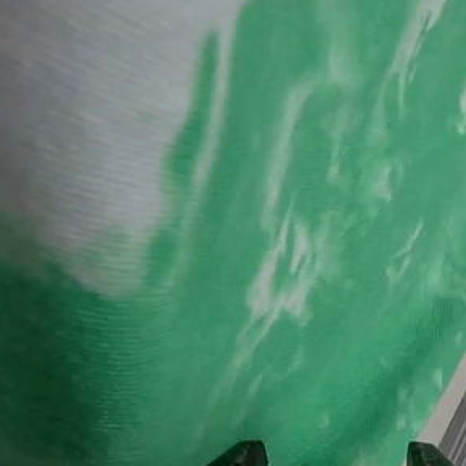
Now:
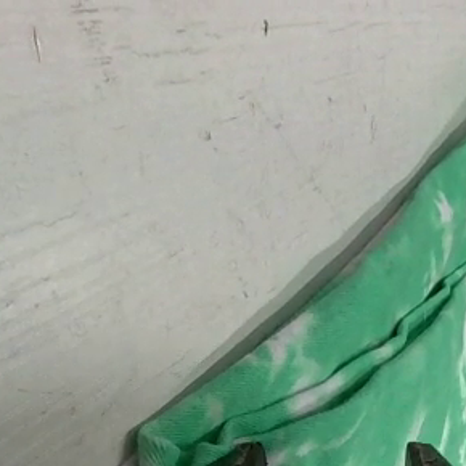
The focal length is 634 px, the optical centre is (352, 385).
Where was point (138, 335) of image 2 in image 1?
out of view
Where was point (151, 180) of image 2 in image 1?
out of view
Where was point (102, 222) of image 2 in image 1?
out of view
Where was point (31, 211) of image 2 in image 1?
out of view
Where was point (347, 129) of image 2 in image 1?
out of view
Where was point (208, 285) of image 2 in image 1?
out of view
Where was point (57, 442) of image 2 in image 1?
out of view
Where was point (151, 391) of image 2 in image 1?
out of view
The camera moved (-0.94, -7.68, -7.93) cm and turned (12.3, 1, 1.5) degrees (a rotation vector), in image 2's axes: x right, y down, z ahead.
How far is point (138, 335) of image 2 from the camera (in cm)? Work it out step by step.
Match in image 1: out of view, so can't triangulate
Depth by eye: about 11.7 cm
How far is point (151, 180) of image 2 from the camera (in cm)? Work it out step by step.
Match in image 1: out of view, so can't triangulate
Depth by eye: about 11.4 cm
